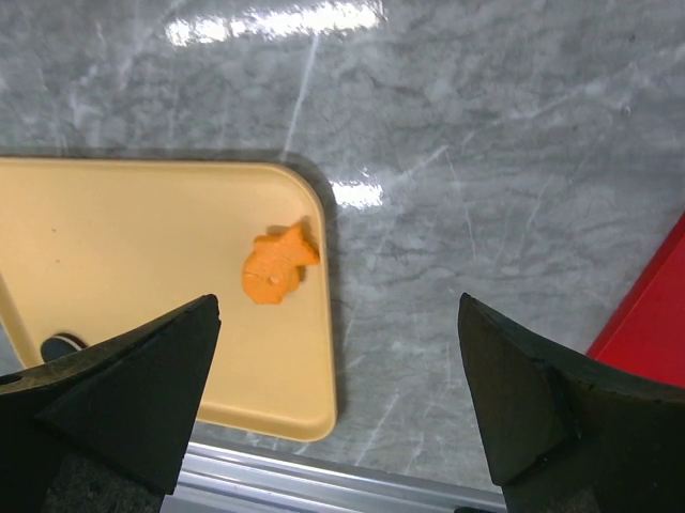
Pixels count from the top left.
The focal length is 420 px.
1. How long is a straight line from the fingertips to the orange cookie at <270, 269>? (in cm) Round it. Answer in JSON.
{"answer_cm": 12}
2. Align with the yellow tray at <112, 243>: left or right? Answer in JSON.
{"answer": "left"}
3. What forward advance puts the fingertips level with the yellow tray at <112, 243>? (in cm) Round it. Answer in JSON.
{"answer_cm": 12}
